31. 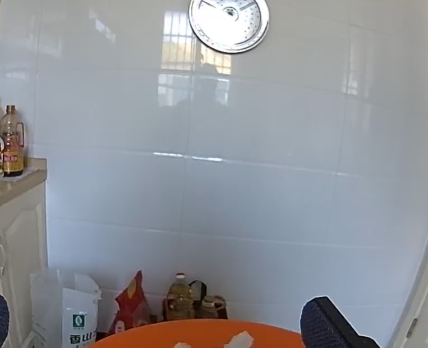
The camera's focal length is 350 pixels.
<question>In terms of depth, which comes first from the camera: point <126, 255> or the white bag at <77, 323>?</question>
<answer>white bag at <77, 323></answer>
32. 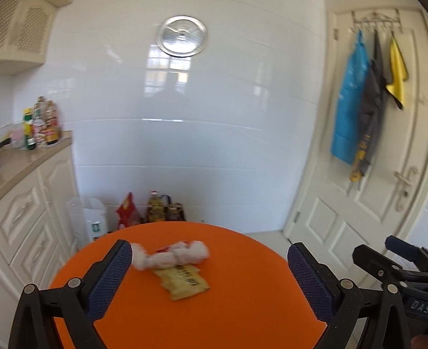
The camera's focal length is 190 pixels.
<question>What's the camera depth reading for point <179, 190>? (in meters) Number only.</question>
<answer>1.44</answer>
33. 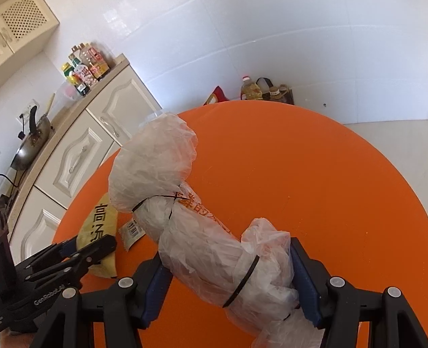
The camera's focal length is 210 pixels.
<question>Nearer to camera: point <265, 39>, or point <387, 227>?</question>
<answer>point <387, 227></answer>
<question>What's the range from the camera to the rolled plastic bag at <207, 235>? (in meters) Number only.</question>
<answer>0.09</answer>
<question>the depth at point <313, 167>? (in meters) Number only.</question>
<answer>0.16</answer>
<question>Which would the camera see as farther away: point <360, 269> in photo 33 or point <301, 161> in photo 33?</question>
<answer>point <301, 161> in photo 33</answer>
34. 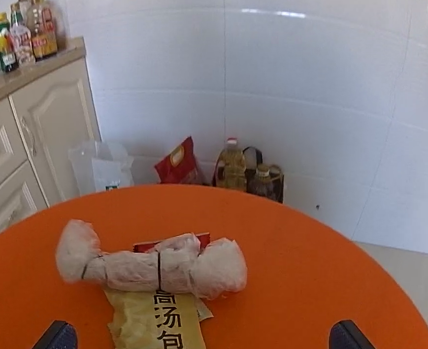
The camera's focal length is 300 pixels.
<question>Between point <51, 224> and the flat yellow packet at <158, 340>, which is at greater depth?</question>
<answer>point <51, 224></answer>
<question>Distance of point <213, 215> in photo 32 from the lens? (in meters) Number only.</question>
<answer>1.62</answer>
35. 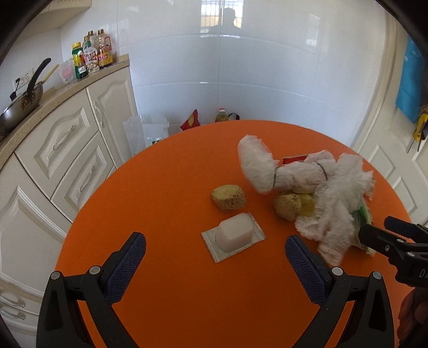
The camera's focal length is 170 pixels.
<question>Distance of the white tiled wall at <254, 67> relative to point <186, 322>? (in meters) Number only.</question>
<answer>1.00</answer>
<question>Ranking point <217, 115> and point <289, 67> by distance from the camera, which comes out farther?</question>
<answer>point <217, 115></answer>
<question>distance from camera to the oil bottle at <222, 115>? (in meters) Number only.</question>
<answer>0.96</answer>
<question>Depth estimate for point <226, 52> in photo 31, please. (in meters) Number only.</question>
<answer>1.25</answer>
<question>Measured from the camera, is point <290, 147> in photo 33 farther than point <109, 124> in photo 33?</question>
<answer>no</answer>
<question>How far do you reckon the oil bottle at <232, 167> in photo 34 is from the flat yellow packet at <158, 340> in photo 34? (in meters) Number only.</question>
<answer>0.88</answer>
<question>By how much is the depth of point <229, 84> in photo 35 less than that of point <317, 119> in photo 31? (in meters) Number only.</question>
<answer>0.51</answer>
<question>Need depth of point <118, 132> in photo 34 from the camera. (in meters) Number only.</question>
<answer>1.19</answer>
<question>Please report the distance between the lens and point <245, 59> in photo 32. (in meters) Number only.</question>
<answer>1.12</answer>
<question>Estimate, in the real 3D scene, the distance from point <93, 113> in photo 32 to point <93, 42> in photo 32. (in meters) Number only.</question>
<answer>0.51</answer>
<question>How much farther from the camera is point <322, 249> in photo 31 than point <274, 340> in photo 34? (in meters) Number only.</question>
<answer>1.24</answer>
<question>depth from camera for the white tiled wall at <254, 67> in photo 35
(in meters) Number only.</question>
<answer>0.72</answer>
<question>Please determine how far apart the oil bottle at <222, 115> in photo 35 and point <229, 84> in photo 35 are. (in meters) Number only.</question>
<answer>0.20</answer>
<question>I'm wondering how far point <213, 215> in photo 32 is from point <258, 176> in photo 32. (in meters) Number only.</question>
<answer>0.51</answer>
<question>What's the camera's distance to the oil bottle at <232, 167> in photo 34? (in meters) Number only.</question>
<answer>1.06</answer>
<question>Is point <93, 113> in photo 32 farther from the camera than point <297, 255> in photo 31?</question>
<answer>no</answer>
